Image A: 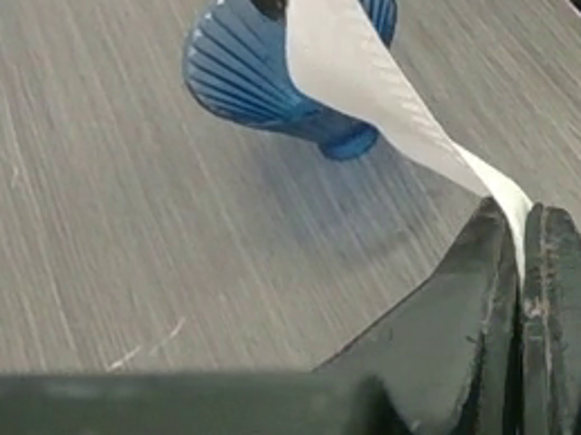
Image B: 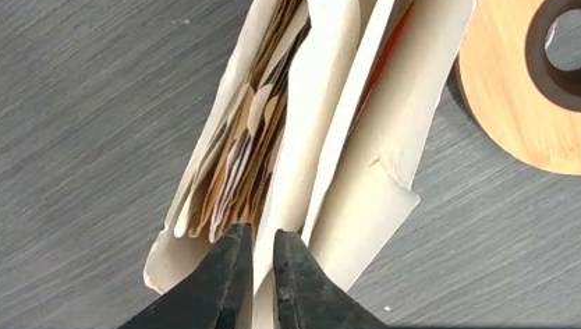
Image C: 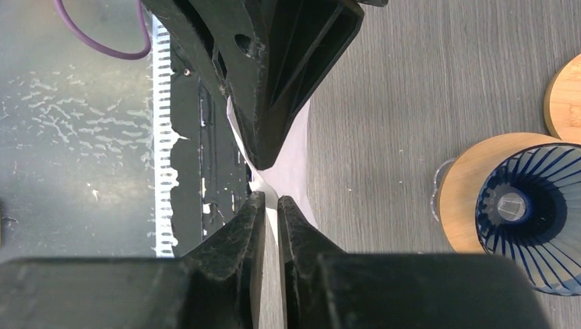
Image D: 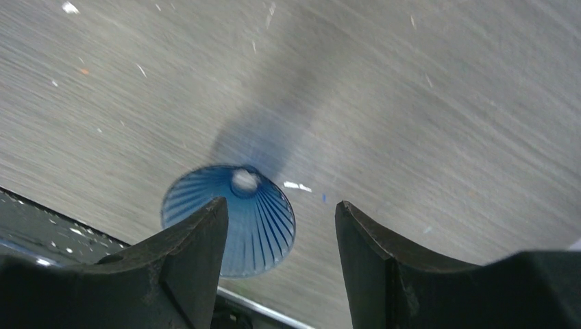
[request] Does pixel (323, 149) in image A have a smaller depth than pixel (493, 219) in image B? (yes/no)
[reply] no
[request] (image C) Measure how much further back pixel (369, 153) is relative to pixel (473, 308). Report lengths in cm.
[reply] 35.3
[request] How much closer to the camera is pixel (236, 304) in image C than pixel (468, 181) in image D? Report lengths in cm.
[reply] 21.8
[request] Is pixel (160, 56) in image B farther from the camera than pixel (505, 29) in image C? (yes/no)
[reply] no
